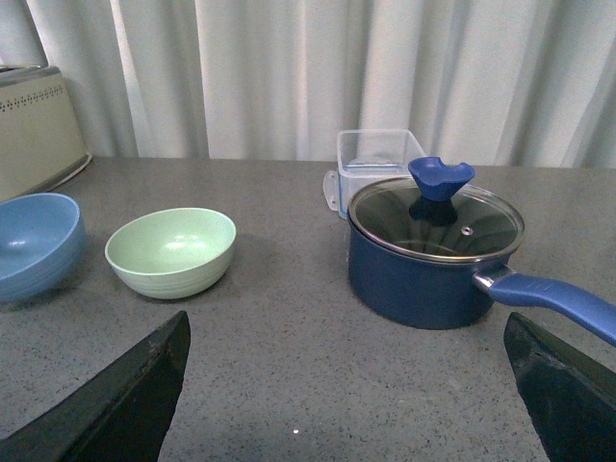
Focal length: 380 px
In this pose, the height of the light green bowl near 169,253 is five centimetres.
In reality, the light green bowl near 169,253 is twelve centimetres wide.
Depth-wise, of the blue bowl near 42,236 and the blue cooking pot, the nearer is the blue cooking pot.
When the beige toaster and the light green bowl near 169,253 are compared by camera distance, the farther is the beige toaster.
